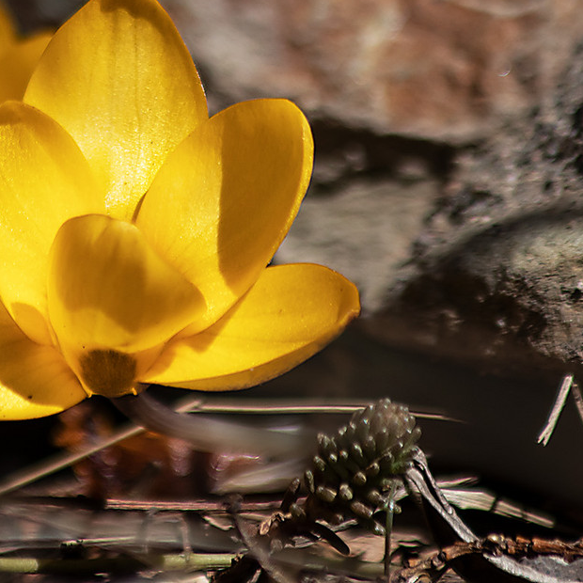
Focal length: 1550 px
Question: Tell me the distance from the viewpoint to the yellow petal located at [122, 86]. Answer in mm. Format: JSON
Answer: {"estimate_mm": 161}

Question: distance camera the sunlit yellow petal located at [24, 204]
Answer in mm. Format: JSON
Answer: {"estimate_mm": 153}

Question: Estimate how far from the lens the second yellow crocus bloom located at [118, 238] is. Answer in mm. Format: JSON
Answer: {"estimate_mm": 142}

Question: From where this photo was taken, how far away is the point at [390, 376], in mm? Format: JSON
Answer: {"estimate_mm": 181}

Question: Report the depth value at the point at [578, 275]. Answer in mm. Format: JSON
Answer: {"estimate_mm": 159}

